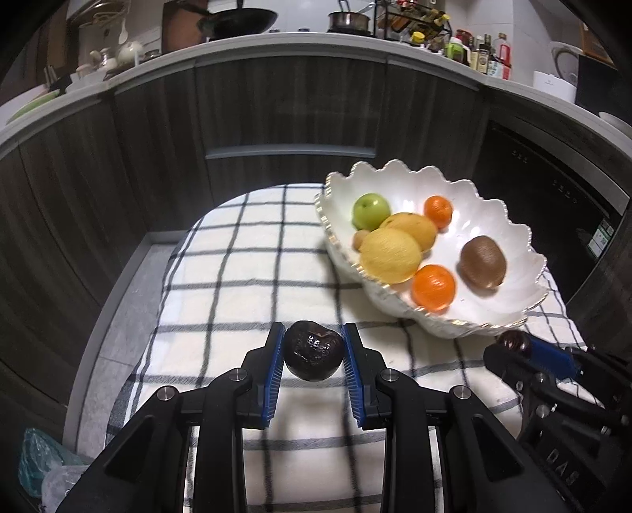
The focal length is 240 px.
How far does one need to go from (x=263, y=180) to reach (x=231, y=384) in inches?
33.13

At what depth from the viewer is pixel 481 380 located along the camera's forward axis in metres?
0.17

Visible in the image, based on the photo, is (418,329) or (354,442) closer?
(354,442)

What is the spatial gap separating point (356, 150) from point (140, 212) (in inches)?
36.93

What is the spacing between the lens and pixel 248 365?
0.284 ft

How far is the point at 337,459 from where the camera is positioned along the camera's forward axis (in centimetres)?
13.3

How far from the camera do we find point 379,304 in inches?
7.48

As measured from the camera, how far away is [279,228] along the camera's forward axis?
12.55 inches

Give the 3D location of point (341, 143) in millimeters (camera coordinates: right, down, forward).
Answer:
(95, -416, 733)

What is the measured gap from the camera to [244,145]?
0.72 metres

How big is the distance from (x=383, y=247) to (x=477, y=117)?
0.84 meters

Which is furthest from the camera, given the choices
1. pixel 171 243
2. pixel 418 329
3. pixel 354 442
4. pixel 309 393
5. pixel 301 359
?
pixel 171 243

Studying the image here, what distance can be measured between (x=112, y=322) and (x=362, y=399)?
3.374ft

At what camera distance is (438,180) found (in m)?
0.33

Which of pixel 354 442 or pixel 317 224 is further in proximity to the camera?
pixel 317 224

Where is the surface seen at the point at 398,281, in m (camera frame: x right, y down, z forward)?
(0.083, 0.013, 0.225)

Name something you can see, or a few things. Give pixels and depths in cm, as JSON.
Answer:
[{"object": "checked cloth", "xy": [245, 252], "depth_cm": 28.2}, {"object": "dark wrinkled fruit", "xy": [314, 354], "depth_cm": 10.3}, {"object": "lemon", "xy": [388, 255], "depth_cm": 21.3}]

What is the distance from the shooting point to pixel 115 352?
24.17 inches
